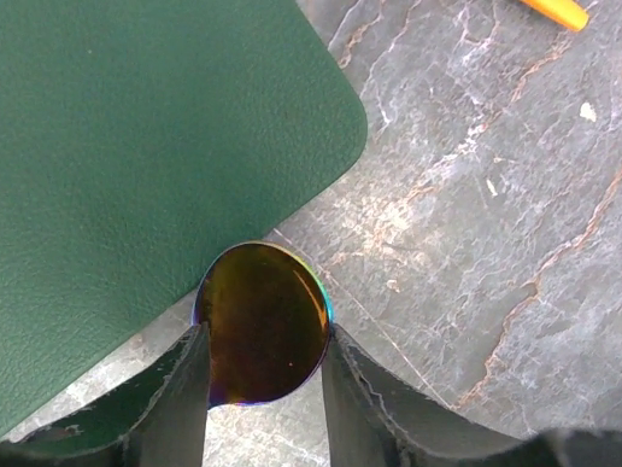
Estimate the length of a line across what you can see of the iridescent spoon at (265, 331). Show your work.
Physical size ~ 4.4 cm
Edge pixels: (247, 242), (279, 398)
Apparent size = sqrt((279 - 247)**2 + (398 - 242)**2) = 159 px
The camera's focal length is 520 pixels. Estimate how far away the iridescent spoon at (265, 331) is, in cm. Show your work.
Distance = focal length * physical size / apparent size = 520 * 4.4 / 159 = 14.4 cm
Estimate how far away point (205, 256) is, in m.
0.149
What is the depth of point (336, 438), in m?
0.112
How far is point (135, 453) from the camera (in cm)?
6.5
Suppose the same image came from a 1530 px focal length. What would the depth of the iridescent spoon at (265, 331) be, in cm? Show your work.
Distance = focal length * physical size / apparent size = 1530 * 4.4 / 159 = 42.3 cm
